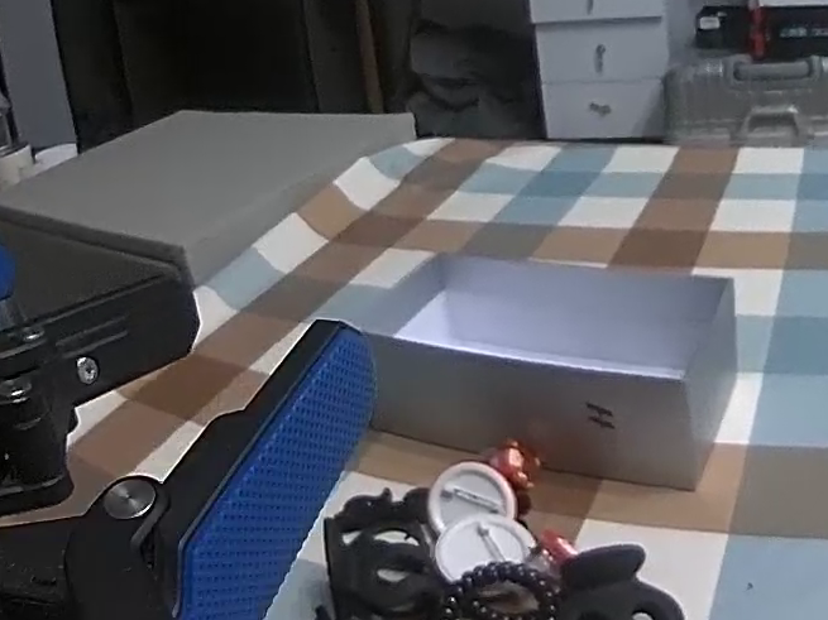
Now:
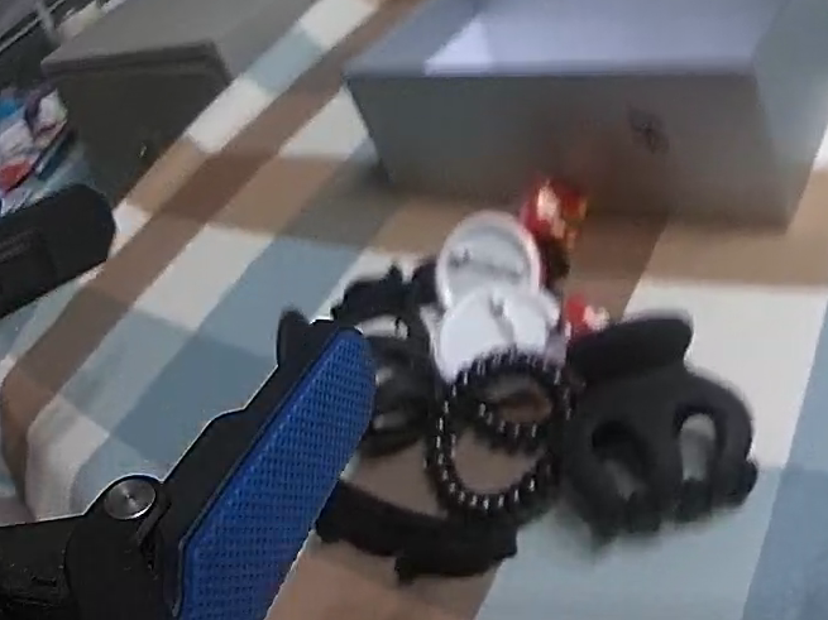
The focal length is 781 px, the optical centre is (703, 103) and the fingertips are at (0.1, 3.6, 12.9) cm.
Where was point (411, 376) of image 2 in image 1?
[423, 579]
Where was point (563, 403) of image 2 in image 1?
[547, 600]
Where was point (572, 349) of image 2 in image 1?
[559, 565]
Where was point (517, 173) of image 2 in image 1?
[485, 432]
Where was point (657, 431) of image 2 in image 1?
out of view
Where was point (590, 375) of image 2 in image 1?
[573, 582]
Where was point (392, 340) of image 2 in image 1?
[403, 548]
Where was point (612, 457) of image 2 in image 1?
out of view
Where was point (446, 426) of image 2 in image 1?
[452, 613]
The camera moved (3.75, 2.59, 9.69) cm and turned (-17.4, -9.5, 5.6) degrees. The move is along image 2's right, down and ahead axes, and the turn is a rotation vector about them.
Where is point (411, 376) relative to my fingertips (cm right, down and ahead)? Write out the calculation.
In image 1: (423, 579)
Lens distortion: too large to triangulate
Depth by eye ≈ 20.4 cm
Right of the camera ≈ -8.4 cm
Down from the camera ≈ 7.9 cm
Offset = (right, down, depth) - fingertips = (-8.4, 7.9, 20.4) - (0.1, 3.6, 12.9) = (-8.5, 4.3, 7.5) cm
Between the fingers? no
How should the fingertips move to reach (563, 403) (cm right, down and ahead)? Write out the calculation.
In image 1: (547, 600)
Lens distortion: too large to triangulate
Depth by eye ≈ 18.9 cm
Right of the camera ≈ -3.6 cm
Down from the camera ≈ 7.8 cm
Offset = (right, down, depth) - fingertips = (-3.6, 7.8, 18.9) - (0.1, 3.6, 12.9) = (-3.7, 4.2, 6.0) cm
Between the fingers? no
